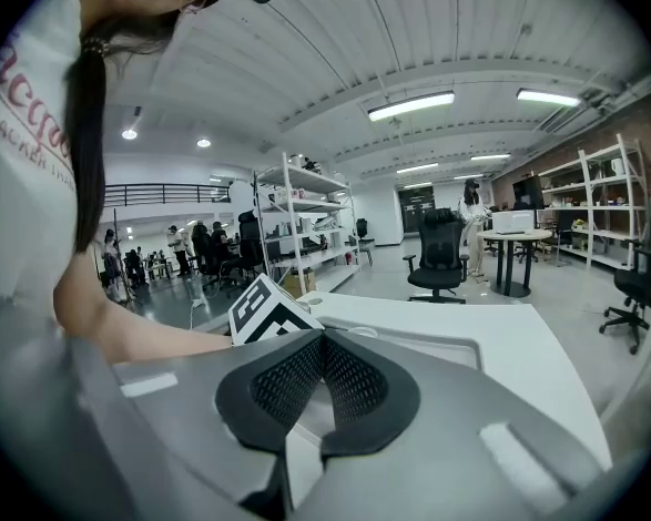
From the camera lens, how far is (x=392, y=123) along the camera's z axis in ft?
4.871

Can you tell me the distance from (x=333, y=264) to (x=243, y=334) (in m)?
2.764

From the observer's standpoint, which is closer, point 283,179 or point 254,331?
point 254,331

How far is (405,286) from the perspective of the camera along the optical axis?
6.180ft

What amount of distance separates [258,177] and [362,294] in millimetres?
1636

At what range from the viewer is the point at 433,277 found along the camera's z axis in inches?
42.35

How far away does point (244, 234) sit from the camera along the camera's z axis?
181.4 centimetres

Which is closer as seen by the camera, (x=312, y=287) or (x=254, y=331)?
(x=254, y=331)

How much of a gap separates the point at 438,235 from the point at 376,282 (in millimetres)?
1085

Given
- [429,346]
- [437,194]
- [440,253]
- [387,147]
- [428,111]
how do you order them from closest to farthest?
[429,346]
[440,253]
[428,111]
[387,147]
[437,194]

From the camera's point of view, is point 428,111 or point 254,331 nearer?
point 254,331

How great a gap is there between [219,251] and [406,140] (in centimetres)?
327.8

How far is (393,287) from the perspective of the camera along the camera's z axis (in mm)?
1909

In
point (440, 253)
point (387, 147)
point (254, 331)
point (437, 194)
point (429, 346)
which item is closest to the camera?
point (254, 331)

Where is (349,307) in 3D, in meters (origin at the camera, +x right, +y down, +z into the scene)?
(0.060, 0.117, 0.404)

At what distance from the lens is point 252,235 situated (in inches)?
69.86

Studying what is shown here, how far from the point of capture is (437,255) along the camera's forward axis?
123.8 cm

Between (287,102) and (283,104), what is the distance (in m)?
0.054

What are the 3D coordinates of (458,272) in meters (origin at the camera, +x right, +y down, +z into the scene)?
(0.999, 0.095, 1.065)

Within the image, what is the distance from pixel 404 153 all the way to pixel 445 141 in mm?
852

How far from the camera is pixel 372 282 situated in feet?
7.188

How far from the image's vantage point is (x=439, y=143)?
7.810 feet

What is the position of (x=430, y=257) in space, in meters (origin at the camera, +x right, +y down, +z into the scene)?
(0.889, -0.018, 1.278)
